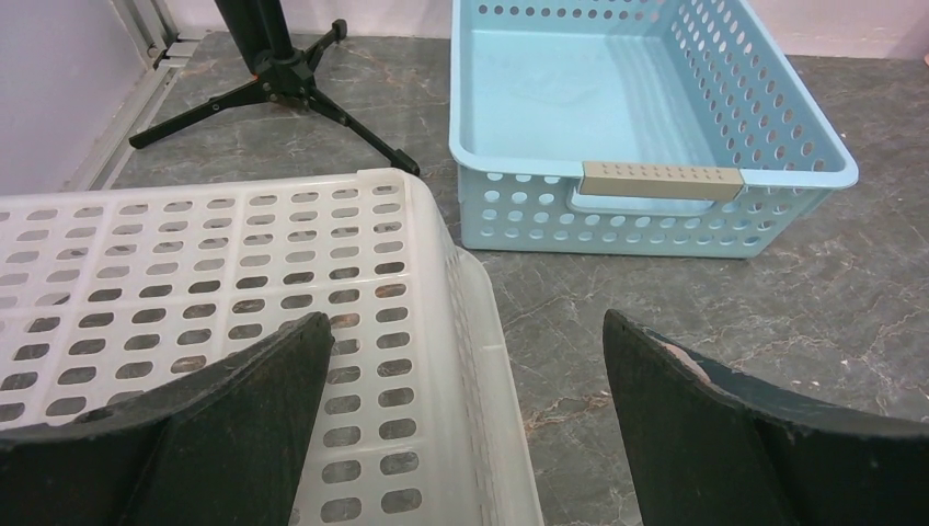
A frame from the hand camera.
### How far is the upturned white basket at pixel <219, 252> from the end effector fingertips? No need to be exact. Tell me briefly.
It measures 9cm.

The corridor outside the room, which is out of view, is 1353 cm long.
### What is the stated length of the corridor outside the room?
1353 cm

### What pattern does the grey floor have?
Marble-like veins

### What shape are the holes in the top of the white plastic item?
They are elongated ovals with rounded ends.

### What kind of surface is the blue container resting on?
It is resting on a dark grey, stone-look floor.

